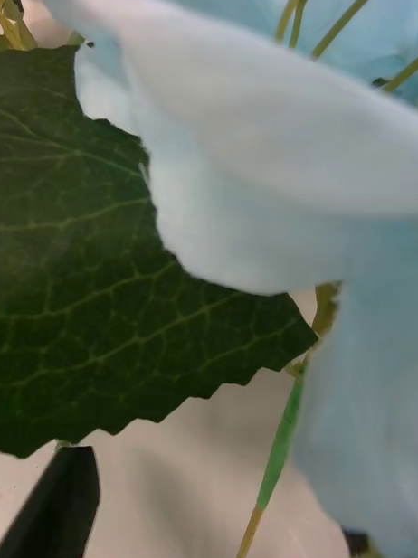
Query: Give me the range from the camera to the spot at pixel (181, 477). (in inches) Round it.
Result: 5 in
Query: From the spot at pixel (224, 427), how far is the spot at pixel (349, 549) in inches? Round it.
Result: 2 in
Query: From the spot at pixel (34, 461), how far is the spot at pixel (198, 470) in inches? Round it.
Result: 3 in
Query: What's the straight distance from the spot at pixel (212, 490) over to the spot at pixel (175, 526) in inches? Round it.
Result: 1 in
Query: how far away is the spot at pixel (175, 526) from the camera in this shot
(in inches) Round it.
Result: 5 in
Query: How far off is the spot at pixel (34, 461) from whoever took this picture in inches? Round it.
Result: 6 in
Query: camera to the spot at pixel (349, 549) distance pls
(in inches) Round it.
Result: 5 in
